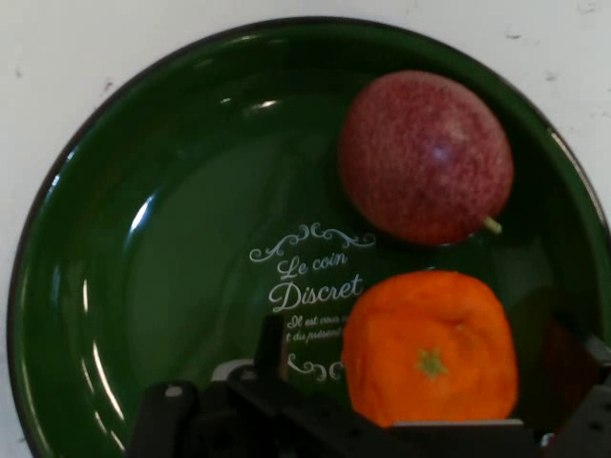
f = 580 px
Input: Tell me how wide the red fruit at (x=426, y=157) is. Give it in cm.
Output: Roughly 6.3 centimeters.
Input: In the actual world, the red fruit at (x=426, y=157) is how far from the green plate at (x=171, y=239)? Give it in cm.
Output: It's about 11.9 centimeters.
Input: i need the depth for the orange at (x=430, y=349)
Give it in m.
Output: The depth is 0.183 meters.
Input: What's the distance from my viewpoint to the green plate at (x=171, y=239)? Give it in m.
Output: 0.251 meters or so.
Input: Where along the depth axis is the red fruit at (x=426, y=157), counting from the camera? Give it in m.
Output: 0.191 meters, roughly.
